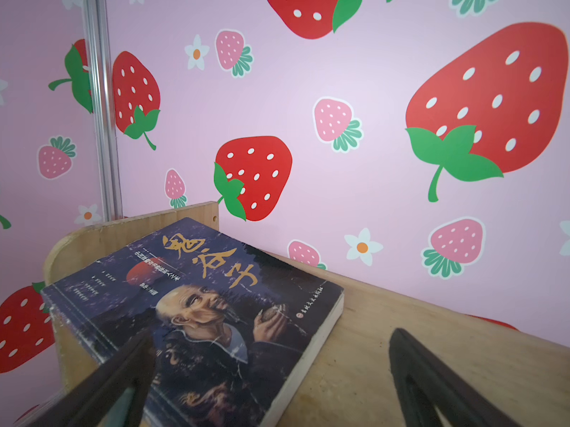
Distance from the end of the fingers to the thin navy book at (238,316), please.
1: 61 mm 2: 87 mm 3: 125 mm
2

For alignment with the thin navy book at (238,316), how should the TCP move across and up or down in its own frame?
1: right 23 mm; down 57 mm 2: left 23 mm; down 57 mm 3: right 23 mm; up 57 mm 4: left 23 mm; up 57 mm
2

